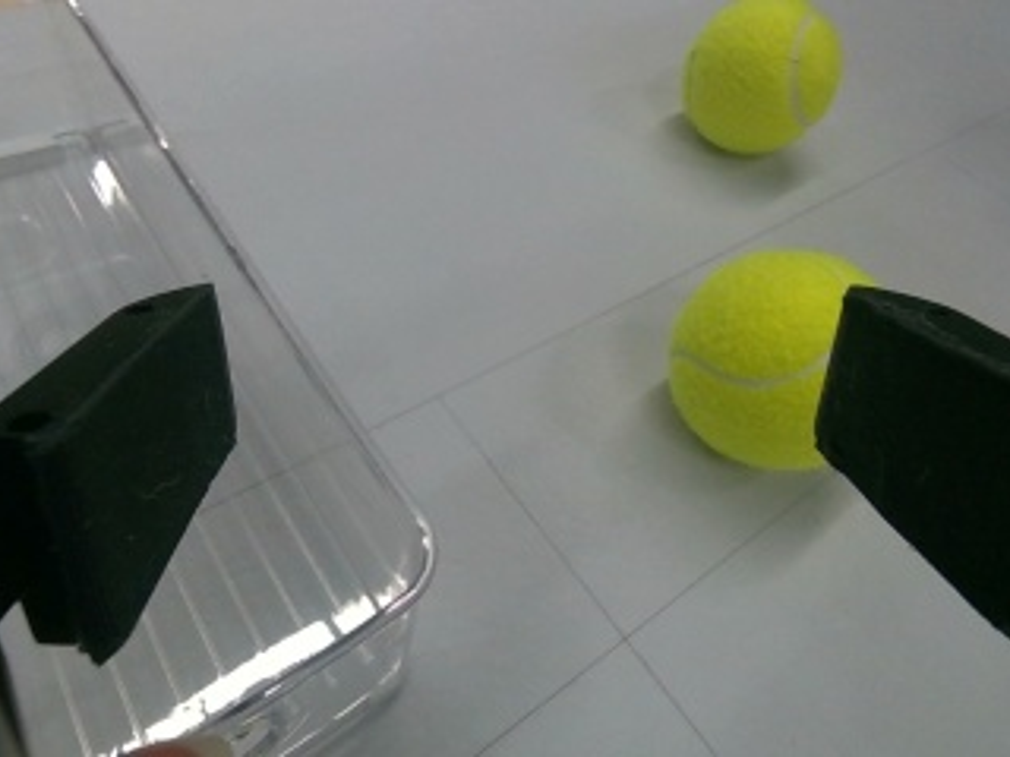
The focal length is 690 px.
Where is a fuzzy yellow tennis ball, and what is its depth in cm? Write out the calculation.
Pixel: (765, 58)
Edge pixels: (683, 77), (837, 77)
Span in the image = 837 - 683 = 154 px
Physical span: about 6.3 cm
Depth = focal length * physical span / span in the image = 690 * 6.3 / 154 = 28.2 cm
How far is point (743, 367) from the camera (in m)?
0.18
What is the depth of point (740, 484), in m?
0.21
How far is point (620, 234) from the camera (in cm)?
27.2
